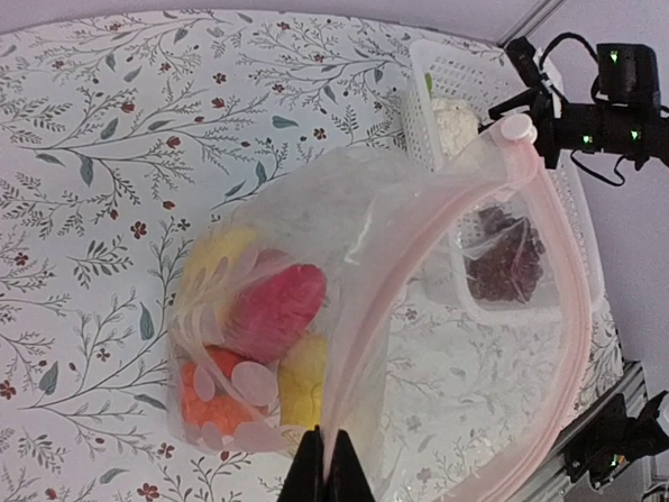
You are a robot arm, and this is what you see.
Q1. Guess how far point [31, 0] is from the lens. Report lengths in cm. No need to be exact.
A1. It's roughly 31 cm from the lens.

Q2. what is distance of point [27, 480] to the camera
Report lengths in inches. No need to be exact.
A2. About 9 in from the camera.

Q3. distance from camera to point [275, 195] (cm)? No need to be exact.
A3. Around 39 cm.

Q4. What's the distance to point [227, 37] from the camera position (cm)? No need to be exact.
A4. Maybe 44 cm.

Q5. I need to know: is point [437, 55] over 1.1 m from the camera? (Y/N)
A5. N

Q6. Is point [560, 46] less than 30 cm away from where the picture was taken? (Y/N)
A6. N

